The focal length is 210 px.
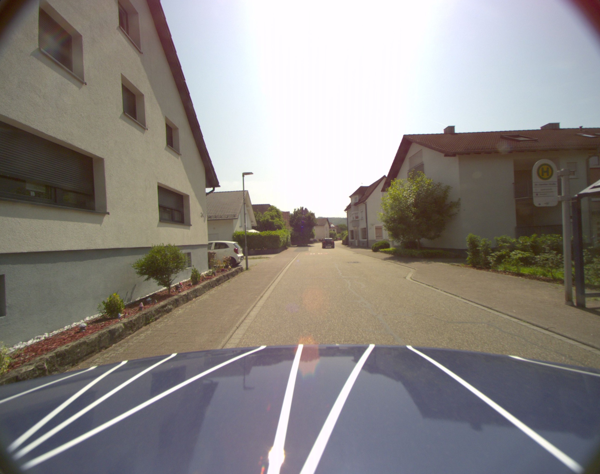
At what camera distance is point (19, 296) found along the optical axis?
127 inches

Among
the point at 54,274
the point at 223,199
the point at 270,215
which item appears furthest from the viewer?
the point at 270,215

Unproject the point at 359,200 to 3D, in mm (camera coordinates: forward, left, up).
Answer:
(32893, -9038, 6002)

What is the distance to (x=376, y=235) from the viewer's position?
29.7m

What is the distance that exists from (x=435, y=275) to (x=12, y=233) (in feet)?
36.3

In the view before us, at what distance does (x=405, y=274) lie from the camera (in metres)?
8.93

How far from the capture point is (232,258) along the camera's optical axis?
11466mm

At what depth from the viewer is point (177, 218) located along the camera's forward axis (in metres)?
8.35

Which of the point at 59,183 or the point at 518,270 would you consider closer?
the point at 59,183

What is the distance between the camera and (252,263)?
14.9 meters

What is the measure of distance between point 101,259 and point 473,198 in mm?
17546

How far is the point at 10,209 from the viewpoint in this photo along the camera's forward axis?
10.9 ft

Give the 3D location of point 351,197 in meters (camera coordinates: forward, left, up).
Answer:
(34.65, -8.31, 6.90)

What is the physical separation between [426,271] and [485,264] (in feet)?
7.92

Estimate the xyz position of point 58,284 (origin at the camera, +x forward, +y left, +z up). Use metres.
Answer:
(3.75, 4.31, -0.80)

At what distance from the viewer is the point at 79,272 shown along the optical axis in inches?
162

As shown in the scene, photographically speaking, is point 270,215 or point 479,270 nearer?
point 479,270

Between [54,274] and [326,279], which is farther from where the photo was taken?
[326,279]

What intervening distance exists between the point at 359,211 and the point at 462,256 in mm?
20430

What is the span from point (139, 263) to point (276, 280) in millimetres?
4676

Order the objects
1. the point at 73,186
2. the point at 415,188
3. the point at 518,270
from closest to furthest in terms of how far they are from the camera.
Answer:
1. the point at 73,186
2. the point at 518,270
3. the point at 415,188

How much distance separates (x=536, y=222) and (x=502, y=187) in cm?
457

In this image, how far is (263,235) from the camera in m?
24.0
